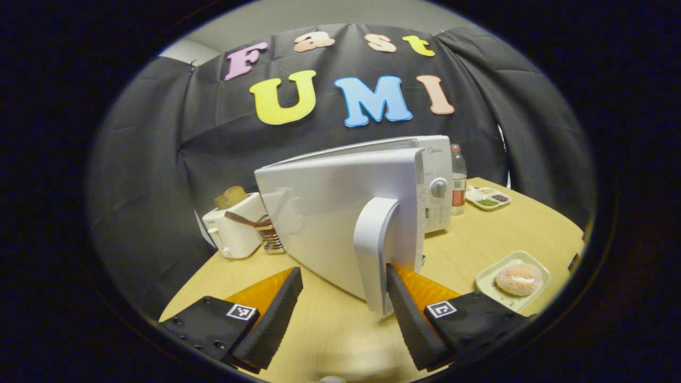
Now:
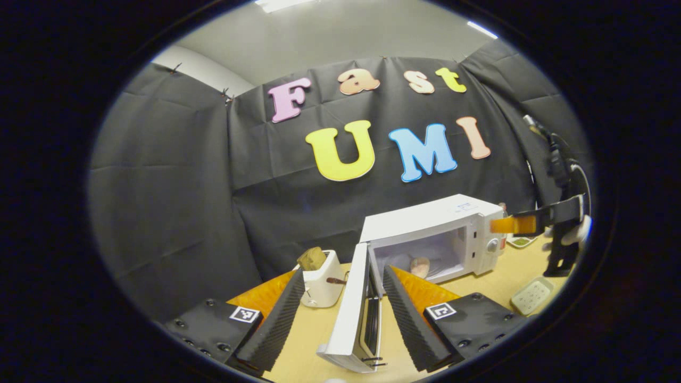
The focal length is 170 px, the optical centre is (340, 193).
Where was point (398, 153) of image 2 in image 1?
[343, 99]
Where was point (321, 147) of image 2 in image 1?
[262, 95]
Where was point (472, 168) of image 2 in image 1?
[430, 122]
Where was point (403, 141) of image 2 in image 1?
[349, 88]
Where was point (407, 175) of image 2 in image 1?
[351, 120]
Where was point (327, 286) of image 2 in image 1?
[238, 228]
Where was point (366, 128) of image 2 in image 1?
[310, 77]
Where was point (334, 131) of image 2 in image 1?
[278, 80]
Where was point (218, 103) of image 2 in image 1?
[183, 73]
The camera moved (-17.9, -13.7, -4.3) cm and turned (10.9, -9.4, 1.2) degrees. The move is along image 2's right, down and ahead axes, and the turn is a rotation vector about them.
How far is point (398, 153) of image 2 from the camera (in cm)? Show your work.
Match in image 1: (343, 99)
Lens distortion: too large to triangulate
Estimated depth ≈ 81.9 cm
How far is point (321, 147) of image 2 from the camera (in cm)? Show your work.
Match in image 1: (262, 95)
Lens distortion: too large to triangulate
Estimated depth ≈ 84.7 cm
